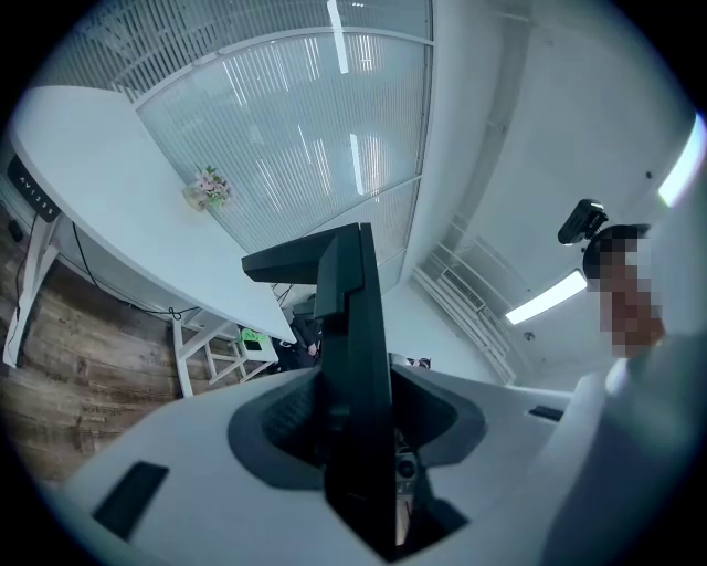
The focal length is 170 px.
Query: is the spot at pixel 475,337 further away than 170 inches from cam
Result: Nope.
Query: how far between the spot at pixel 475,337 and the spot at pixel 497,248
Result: 1478 millimeters.
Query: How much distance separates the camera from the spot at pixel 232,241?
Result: 761 millimeters.
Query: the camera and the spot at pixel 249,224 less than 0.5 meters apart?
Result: Nope.
